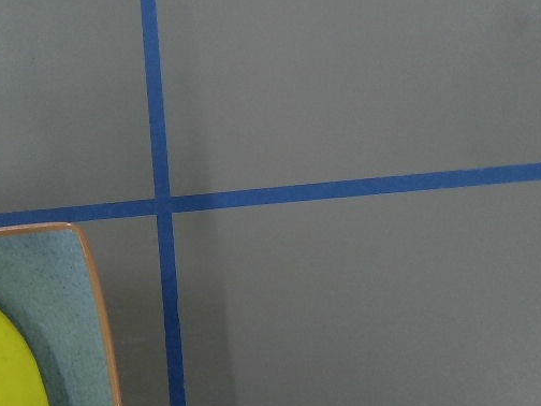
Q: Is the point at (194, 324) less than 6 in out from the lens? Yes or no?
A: no
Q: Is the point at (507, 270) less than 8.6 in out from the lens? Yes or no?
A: no
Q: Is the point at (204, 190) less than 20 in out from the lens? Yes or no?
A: yes
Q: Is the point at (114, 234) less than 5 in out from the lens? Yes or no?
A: no
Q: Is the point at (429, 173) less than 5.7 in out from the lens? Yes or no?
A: no
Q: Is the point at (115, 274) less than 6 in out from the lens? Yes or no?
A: no
